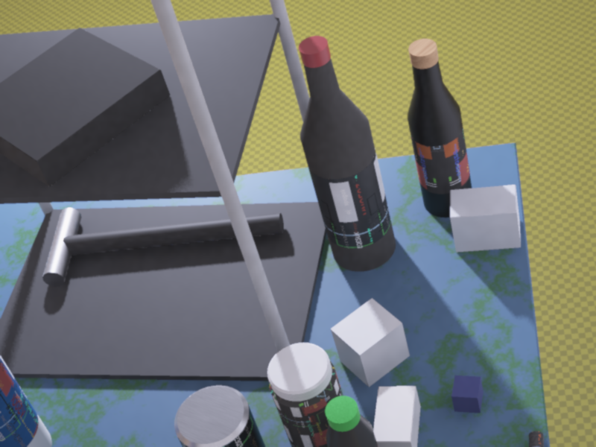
### i need the depth for the spot at pixel (293, 310)
Give it in feet.
4

### Distance of the bottle seen at (343, 167) from the lens (feet)?
4

### How far is the spot at pixel (272, 130) located from the cube seen at (467, 394) (feet)?
5

### Can you tell how far the spot at pixel (218, 384) is from the camera (feet)?
4

### For this image, determine the depth of the box seen at (485, 218). Give it in feet.
4

### What's the camera depth reading for the cube seen at (467, 394) (feet)?
4

### Let me know how far beyond the spot at pixel (412, 361) the spot at pixel (272, 130) sits along the viewing direction. Give it in feet.
4

